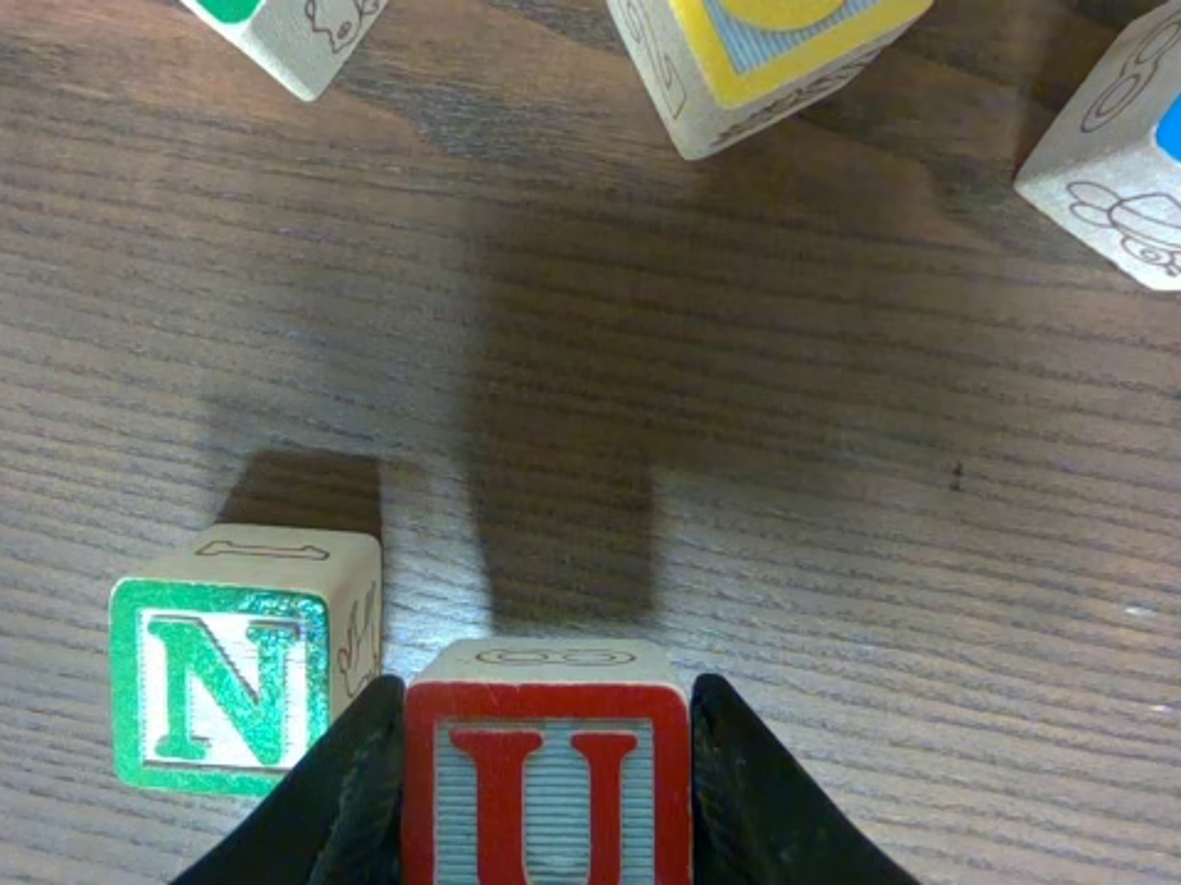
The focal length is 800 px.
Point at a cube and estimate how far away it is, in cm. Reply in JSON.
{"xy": [544, 800], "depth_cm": 7.8}
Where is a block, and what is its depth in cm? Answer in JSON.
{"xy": [1169, 170], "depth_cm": 9.6}
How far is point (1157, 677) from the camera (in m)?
0.132
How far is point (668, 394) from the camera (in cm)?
12.9
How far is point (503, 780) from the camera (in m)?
0.079
